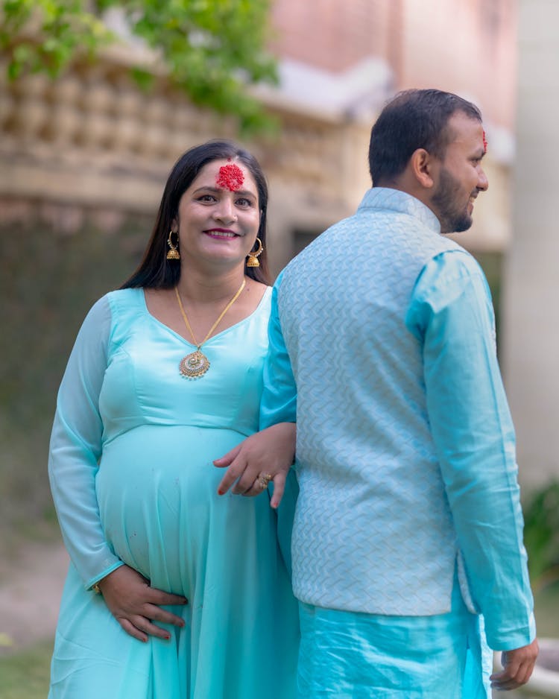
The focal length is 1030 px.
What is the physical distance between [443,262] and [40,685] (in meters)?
3.09

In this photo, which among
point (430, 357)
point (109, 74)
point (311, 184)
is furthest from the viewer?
point (311, 184)

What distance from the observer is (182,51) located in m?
5.94

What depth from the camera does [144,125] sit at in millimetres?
6586

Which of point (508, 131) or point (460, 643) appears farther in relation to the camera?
point (508, 131)

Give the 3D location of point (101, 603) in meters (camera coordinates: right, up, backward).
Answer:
(-0.44, -0.63, -2.56)

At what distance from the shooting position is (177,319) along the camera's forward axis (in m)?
2.66

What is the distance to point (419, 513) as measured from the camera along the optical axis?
6.60 ft

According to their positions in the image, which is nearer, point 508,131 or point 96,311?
point 96,311

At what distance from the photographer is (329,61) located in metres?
8.35

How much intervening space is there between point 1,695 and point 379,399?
113 inches

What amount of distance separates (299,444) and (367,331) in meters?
0.33

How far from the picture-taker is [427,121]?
2.09 metres

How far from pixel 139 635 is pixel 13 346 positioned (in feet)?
12.4

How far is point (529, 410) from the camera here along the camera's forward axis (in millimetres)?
6316

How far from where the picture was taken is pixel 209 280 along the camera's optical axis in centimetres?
267

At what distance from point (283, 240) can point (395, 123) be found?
5.38 m

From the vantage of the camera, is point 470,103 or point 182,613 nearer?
point 470,103

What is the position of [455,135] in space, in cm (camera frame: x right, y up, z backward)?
(36, 43, -209)

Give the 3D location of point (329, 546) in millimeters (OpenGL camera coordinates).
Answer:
(101, -395, -2072)

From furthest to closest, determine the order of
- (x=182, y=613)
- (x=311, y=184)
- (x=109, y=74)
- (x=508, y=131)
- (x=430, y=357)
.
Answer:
(x=508, y=131) > (x=311, y=184) > (x=109, y=74) > (x=182, y=613) > (x=430, y=357)

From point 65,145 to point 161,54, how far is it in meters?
0.81

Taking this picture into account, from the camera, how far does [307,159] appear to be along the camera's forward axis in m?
7.85
